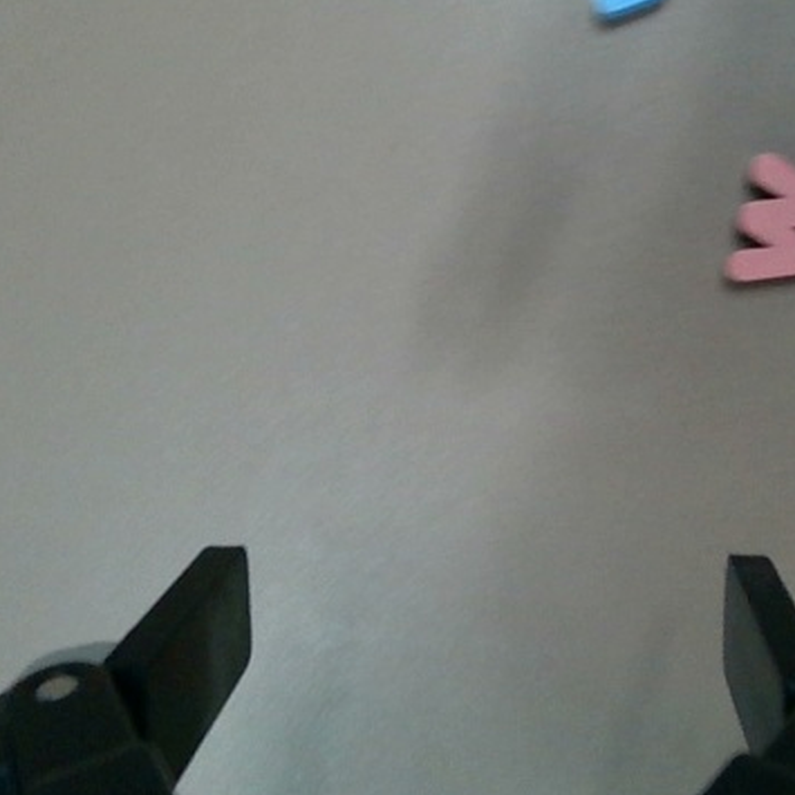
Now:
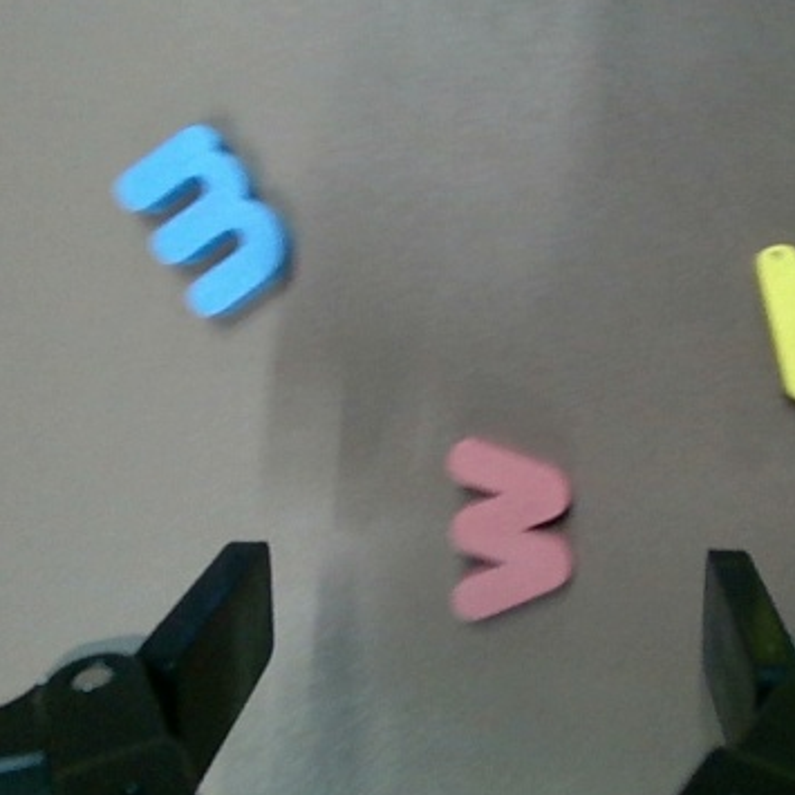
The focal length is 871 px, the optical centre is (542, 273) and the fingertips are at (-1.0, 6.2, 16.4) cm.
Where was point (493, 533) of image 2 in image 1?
[770, 224]
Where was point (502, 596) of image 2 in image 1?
[764, 269]
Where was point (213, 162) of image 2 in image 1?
out of view
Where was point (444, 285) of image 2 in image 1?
[780, 35]
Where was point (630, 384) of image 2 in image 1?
out of view
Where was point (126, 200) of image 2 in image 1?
out of view
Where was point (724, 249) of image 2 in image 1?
out of view
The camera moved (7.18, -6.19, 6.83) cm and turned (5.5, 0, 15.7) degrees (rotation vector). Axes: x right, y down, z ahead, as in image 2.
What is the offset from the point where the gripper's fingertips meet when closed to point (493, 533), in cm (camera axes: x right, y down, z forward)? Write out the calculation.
Match in image 1: (770, 224)
Lens distortion: small
With the camera's turn undone = (770, 224) rotated by (-5.5, 0, -15.7) degrees = (759, 247)
Disparity in y = 247 - 533 = -286 px
Pixels from centre = 247 - 273 = -26 px
Depth = (focal length * move down - pixels from centre * move ahead) / disparity = (871 * (-6.19) - (-26) * 6.83) / (-286) = (-5391.49 - (-177.58)) / (-286) = -5213.91 / (-286) = 18.2 cm
Right of the camera = (x - centre x) * depth / focal length = (493 - 542) * 18.2 / 871 = -1.0 cm
Down from the camera = (y - centre y) * depth / focal length = (533 - 273) * 18.2 / 871 = 5.4 cm
Offset = (right, down, depth) - fingertips = (-1.0, 5.4, 18.2) - (-1.0, 6.2, 16.4) = (0.0, -0.8, 1.8) cm
Between the fingers? no
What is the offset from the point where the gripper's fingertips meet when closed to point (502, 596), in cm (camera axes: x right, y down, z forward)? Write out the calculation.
Match in image 1: (764, 269)
Lens distortion: small
With the camera's turn undone = (764, 269) rotated by (-5.5, 0, -15.7) degrees = (766, 292)
Disparity in y = 292 - 596 = -304 px
Pixels from centre = 292 - 273 = 19 px
Depth = (focal length * move down - pixels from centre * move ahead) / disparity = (871 * (-6.19) - 19 * 6.83) / (-304) = (-5391.49 - 129.77) / (-304) = -5521.26 / (-304) = 18.2 cm
Right of the camera = (x - centre x) * depth / focal length = (502 - 542) * 18.2 / 871 = -0.8 cm
Down from the camera = (y - centre y) * depth / focal length = (596 - 273) * 18.2 / 871 = 6.7 cm
Offset = (right, down, depth) - fingertips = (-0.8, 6.7, 18.2) - (-1.0, 6.2, 16.4) = (0.2, 0.5, 1.8) cm
Between the fingers? no
